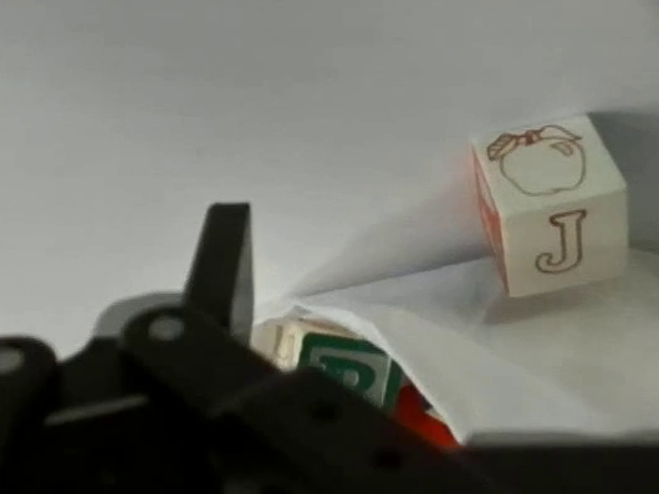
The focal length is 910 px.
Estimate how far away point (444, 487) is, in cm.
8.0
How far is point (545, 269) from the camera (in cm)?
22.0
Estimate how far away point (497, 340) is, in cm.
22.1
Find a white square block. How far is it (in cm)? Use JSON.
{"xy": [552, 187], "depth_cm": 21.2}
